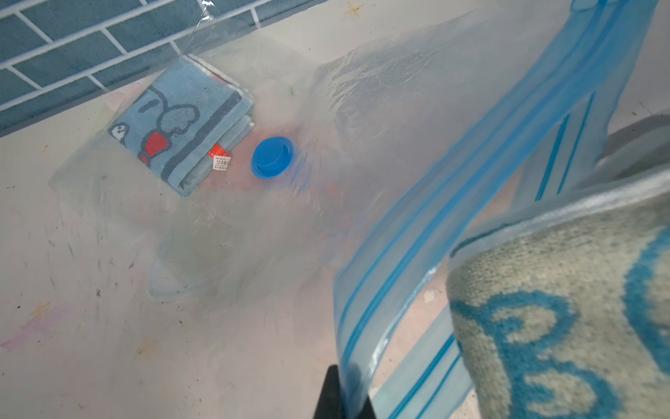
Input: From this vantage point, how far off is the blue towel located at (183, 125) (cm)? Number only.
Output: 34.3
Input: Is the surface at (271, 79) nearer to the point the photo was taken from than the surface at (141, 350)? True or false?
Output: False
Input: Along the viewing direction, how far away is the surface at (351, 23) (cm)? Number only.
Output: 37.2
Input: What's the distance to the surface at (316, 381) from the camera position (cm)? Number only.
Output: 24.0
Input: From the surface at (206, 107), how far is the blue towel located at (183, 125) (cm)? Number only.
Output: 3.6
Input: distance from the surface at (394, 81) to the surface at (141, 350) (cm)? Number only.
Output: 39.5
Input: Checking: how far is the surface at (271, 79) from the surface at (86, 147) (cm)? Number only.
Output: 25.0
